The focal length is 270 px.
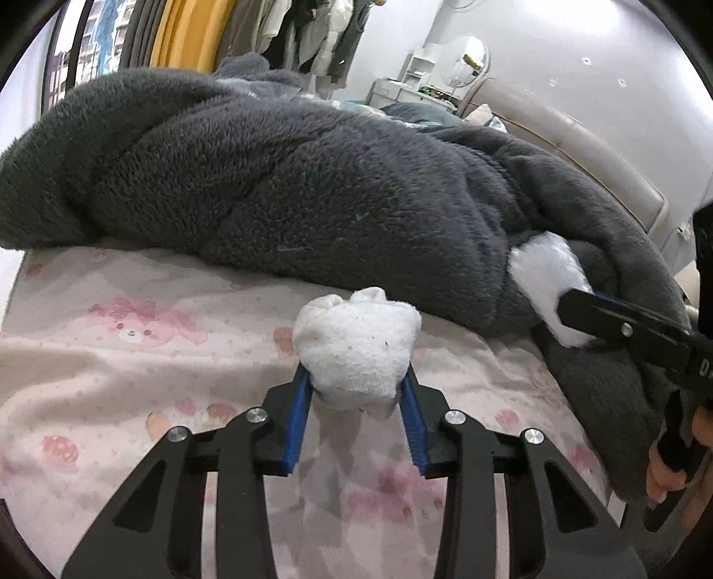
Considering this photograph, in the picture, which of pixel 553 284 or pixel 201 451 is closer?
pixel 201 451

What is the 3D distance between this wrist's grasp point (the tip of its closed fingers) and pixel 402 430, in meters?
0.050

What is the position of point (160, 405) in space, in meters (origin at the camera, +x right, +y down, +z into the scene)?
(-0.093, 0.052, 0.100)

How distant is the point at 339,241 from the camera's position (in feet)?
0.570

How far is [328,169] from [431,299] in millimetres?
121

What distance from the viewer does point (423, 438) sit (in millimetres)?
73

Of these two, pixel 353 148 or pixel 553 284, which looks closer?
pixel 553 284

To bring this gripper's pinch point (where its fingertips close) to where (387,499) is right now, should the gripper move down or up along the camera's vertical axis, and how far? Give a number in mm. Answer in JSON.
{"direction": "down", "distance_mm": 66}

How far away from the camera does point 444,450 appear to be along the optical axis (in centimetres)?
6.7

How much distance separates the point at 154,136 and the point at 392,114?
53.08 inches

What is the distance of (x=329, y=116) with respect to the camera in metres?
0.174

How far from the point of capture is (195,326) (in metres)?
0.145

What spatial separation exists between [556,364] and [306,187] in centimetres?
28.4

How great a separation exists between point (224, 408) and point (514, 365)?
0.231 meters

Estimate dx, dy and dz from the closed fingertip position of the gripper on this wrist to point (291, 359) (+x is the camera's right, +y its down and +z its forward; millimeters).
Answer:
(-34, -1, 13)

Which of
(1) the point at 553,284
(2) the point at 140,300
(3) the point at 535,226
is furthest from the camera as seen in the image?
(3) the point at 535,226

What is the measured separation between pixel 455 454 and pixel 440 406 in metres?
0.022

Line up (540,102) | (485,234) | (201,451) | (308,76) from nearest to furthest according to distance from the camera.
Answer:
(201,451), (485,234), (540,102), (308,76)

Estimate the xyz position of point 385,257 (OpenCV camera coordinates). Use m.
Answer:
(0.020, -0.026, 0.180)

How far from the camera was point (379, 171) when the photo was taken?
16.9 cm

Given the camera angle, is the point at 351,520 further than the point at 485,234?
No

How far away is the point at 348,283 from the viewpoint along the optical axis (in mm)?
195

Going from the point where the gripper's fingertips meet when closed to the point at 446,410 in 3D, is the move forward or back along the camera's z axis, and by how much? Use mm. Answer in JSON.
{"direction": "back", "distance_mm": 47}

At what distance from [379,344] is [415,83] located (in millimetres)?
2514

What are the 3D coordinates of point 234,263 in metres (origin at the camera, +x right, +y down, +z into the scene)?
(-0.088, -0.024, 0.185)

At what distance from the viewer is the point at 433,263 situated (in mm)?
186

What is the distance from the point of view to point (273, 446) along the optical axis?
0.218 feet
